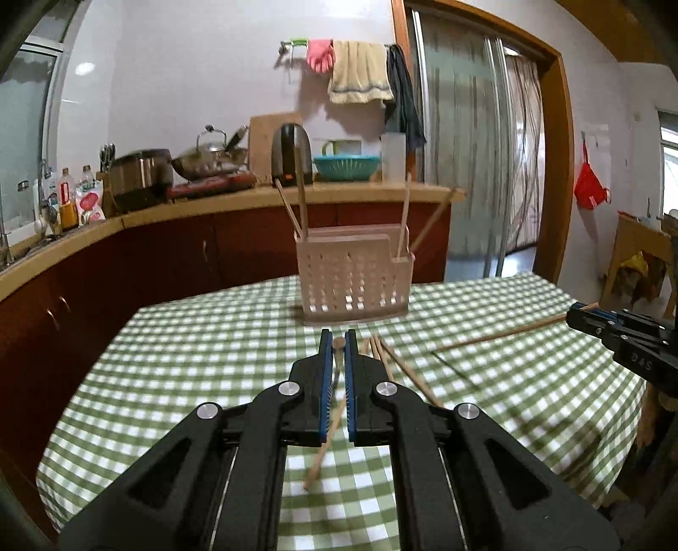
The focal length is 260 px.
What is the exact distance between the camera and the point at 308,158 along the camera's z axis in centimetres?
87.0

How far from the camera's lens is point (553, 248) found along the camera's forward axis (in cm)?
161.6

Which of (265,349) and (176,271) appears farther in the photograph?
(176,271)

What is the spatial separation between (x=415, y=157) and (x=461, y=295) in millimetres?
953

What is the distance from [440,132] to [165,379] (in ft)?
5.941

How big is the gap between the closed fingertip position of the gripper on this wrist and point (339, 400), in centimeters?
18.5

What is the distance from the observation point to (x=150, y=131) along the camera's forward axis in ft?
3.249

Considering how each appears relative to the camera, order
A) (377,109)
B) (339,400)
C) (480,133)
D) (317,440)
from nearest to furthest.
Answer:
1. (317,440)
2. (339,400)
3. (377,109)
4. (480,133)

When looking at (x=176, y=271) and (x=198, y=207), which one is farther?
(x=176, y=271)

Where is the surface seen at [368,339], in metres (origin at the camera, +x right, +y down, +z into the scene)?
(0.046, 0.099, 0.386)

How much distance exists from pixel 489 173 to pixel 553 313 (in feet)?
4.984

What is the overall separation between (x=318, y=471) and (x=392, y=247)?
36.2 cm

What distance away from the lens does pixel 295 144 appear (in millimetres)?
791

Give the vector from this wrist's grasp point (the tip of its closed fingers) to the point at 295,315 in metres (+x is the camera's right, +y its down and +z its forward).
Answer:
(-0.076, 0.039, 0.325)

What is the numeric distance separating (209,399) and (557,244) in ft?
7.737

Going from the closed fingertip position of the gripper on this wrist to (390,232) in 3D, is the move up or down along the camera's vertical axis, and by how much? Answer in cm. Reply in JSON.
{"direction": "up", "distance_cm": 10.6}

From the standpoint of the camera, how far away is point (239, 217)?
708 millimetres

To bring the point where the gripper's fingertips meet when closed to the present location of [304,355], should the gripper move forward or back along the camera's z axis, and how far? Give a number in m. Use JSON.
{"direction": "forward", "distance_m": 0.226}

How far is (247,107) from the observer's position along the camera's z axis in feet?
3.424

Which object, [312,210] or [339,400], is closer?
[339,400]

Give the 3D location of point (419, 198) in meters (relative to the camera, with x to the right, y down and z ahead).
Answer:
(0.241, -0.221, 0.728)

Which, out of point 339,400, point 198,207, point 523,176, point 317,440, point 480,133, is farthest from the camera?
point 523,176

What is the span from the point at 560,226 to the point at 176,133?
8.833ft

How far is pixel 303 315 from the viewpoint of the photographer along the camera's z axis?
45.8 centimetres

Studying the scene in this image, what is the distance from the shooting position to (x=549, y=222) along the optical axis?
162.8cm

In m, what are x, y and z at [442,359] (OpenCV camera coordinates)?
(0.147, 0.121, 0.334)

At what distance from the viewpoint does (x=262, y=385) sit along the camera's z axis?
29.9cm
